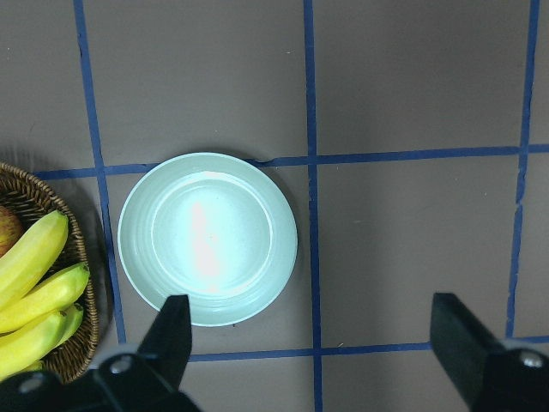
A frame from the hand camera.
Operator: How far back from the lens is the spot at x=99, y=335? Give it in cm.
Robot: 49 cm.
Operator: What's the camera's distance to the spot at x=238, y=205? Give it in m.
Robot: 0.45 m.
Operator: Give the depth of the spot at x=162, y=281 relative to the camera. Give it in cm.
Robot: 46 cm.
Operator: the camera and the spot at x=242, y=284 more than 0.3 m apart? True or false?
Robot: True.
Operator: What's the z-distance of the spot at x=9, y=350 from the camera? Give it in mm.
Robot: 403 mm.
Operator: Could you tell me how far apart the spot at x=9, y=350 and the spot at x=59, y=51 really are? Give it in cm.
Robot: 31 cm.
